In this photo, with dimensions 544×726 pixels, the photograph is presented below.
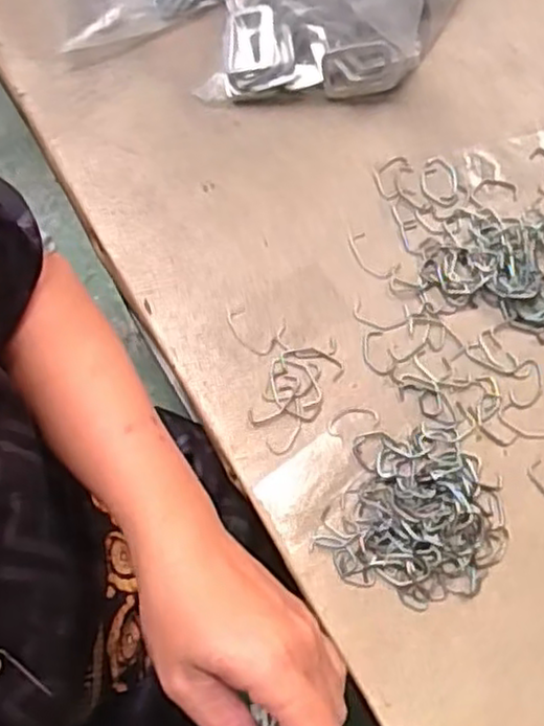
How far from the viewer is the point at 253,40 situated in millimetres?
548

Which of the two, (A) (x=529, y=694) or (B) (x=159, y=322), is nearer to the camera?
(A) (x=529, y=694)

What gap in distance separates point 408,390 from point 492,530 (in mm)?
102

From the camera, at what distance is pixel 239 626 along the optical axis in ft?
0.991

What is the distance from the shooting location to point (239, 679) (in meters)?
0.293

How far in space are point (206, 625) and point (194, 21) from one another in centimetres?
46.4

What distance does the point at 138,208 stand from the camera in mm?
528

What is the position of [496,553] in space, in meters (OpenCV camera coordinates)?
(0.137, 0.117, 0.454)

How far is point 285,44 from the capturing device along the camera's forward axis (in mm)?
558

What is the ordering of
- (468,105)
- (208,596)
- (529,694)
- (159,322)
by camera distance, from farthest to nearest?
(468,105) → (159,322) → (529,694) → (208,596)

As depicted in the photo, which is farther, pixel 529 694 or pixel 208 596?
pixel 529 694

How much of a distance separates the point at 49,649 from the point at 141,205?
31.3 cm

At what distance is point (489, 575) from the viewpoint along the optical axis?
1.476ft

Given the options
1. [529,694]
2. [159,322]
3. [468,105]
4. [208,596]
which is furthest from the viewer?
[468,105]

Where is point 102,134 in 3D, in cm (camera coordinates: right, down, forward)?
(-12.7, -17.0, 55.1)

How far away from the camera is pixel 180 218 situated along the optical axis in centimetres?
52.2

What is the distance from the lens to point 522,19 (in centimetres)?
58.2

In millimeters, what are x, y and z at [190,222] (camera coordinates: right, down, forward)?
(-58, -99, 522)

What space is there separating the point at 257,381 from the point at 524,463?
0.585 feet

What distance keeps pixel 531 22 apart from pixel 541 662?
46.2 cm

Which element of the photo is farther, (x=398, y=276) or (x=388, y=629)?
(x=398, y=276)

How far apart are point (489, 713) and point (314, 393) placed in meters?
0.216

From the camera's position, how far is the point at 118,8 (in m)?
0.563
